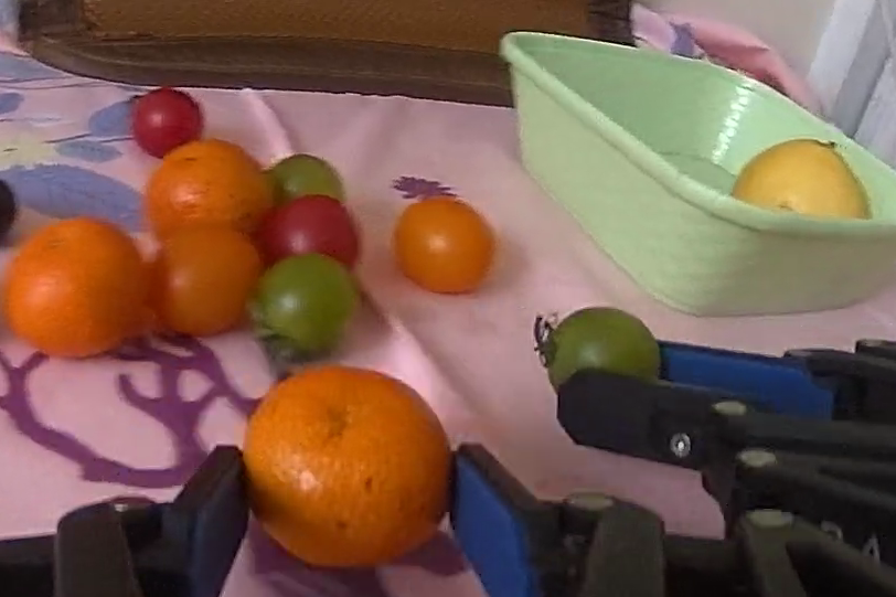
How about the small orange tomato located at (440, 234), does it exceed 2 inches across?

No.

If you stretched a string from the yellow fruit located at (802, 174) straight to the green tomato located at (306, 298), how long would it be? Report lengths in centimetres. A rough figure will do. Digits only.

21

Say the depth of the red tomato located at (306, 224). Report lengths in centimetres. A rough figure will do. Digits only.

24

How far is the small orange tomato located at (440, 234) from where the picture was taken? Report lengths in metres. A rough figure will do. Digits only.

0.26

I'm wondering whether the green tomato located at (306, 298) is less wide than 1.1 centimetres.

No.

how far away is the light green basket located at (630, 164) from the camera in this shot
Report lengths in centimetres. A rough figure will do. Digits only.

27

